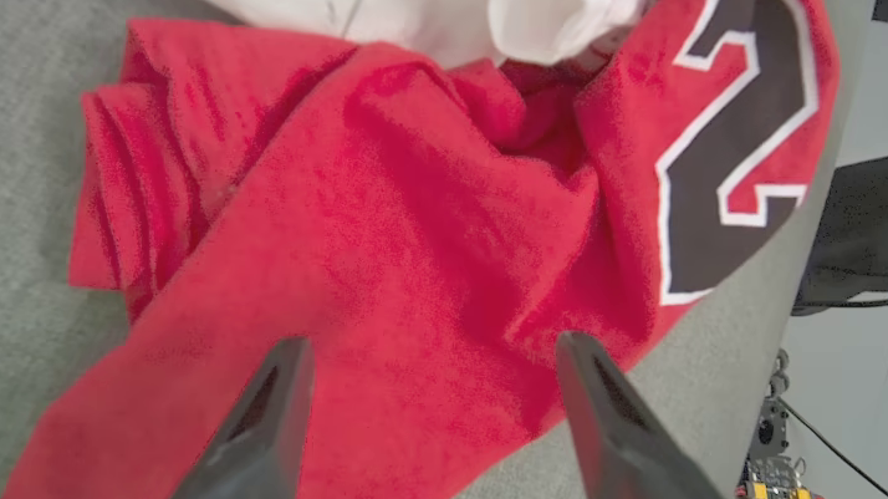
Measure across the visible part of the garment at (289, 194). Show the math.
True span ≈ 13.5 cm
Opposite edges: (149, 21), (502, 457)
Span in pixels = sqrt((502 - 149)^2 + (457 - 21)^2) = 561 px
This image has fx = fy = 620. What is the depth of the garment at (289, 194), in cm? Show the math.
Depth = focal length * true span / span in pixels = 620 * 13.5 / 561 = 14.9 cm
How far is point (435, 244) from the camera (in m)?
0.155
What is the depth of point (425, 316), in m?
0.159
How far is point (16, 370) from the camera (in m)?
0.132
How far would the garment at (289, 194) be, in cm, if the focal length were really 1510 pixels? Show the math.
Depth = focal length * true span / span in pixels = 1510 * 13.5 / 561 = 36.3 cm
